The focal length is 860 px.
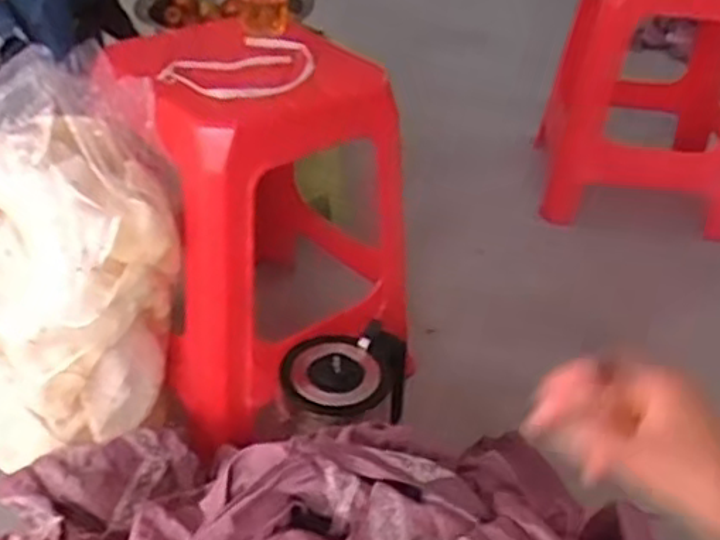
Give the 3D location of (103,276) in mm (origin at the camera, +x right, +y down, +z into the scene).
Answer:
(-246, 6, 832)

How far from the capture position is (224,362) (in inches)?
37.66

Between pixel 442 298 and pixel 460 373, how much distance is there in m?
0.114

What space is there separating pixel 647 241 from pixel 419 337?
479mm

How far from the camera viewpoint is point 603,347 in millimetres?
1404

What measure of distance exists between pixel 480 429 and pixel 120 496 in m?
0.657

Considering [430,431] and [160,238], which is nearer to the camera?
[160,238]

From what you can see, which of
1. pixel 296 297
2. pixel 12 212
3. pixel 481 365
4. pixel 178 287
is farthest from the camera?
pixel 296 297

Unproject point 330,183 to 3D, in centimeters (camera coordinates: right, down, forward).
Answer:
(-4.5, -13.1, 129.7)

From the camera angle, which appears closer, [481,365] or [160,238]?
[160,238]

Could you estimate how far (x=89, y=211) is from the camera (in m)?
0.815

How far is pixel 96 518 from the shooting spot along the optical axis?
86.6 centimetres

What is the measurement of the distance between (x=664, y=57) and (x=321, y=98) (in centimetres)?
165.4

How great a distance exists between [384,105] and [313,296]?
46.2 centimetres

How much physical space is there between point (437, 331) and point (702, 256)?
20.86 inches

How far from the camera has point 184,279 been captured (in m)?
0.919

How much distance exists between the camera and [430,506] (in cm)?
60.9

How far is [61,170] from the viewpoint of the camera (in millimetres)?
808

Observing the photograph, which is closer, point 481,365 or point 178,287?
point 178,287

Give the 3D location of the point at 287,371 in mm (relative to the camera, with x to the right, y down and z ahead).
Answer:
(-75, 105, 896)

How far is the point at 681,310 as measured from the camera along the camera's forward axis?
4.626 ft

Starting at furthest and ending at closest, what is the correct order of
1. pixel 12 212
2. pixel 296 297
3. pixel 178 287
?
pixel 296 297
pixel 178 287
pixel 12 212

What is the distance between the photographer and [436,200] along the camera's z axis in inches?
48.41
